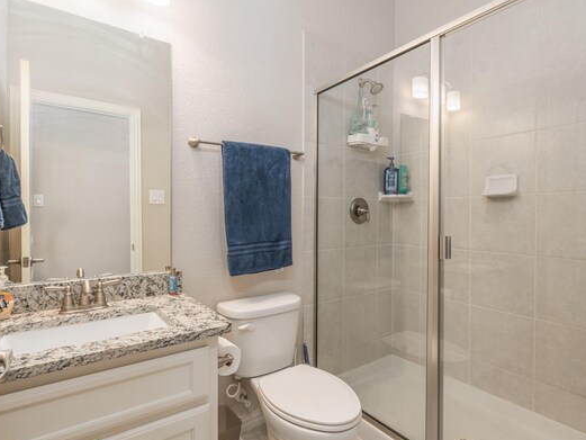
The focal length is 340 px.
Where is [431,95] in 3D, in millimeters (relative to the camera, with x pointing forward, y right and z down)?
(1494, 611, -552)

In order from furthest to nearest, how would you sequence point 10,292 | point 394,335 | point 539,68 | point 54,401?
point 394,335
point 539,68
point 10,292
point 54,401

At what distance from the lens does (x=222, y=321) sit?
3.57ft

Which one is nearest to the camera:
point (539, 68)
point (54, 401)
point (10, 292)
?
point (54, 401)

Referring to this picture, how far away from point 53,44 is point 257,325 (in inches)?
53.2

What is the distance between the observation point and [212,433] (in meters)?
1.06

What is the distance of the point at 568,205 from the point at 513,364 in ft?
2.56

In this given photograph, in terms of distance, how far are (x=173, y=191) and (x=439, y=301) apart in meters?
1.26

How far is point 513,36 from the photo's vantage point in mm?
1416

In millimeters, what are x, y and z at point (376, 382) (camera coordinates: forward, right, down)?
(1887, 465, 903)

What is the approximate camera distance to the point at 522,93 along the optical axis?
150 cm

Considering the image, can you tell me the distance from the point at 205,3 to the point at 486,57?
4.20ft

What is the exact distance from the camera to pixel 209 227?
5.23 ft

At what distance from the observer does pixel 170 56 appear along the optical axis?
4.78 feet

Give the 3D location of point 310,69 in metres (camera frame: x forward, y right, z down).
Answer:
(1.91, 0.10, -0.85)

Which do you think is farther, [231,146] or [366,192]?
[366,192]

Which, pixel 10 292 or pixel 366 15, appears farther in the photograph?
pixel 366 15

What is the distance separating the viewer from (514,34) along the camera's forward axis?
4.61 feet

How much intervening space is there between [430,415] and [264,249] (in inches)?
41.0

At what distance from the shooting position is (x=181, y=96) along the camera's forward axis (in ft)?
4.91

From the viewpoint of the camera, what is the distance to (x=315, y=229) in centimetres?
196

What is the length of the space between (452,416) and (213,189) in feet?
4.91

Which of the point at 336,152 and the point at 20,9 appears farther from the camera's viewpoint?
the point at 336,152
